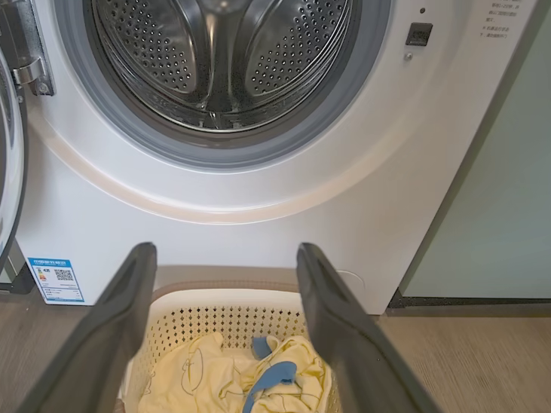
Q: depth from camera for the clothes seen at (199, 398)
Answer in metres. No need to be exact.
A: Roughly 0.47 m from the viewpoint.
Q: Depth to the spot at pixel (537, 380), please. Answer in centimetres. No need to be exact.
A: It's about 66 cm away.
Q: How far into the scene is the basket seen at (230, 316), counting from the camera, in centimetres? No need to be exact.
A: Somewhere near 57 cm.
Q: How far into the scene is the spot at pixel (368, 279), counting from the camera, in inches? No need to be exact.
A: The camera is 24 in from the spot at pixel (368, 279).
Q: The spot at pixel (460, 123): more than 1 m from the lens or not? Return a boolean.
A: false
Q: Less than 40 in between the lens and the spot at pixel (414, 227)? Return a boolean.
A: true
